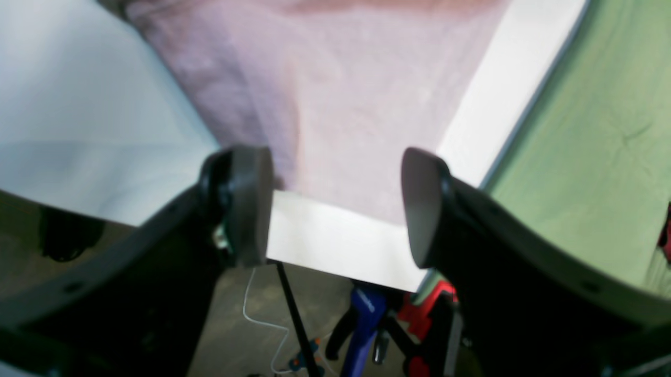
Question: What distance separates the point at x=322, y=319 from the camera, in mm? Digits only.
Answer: 1177

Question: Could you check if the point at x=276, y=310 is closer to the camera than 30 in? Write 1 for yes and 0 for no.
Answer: 0

